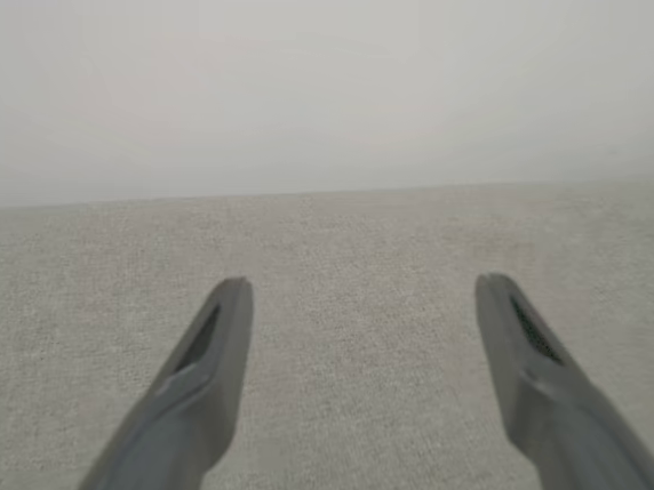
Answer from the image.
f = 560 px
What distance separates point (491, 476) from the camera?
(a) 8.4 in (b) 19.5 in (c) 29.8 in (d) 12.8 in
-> (a)
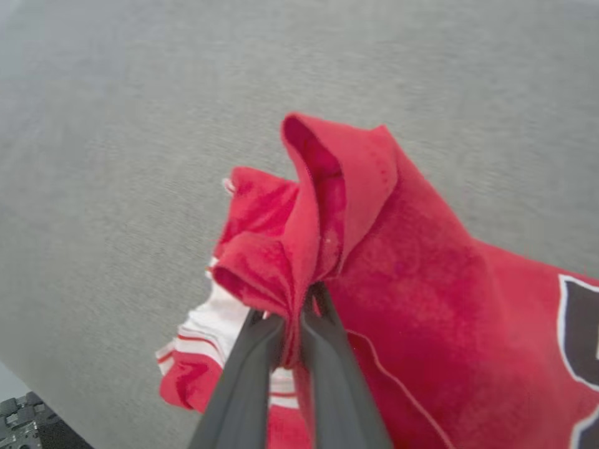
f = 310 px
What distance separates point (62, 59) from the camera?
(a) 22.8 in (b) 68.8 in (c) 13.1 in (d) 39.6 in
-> (c)
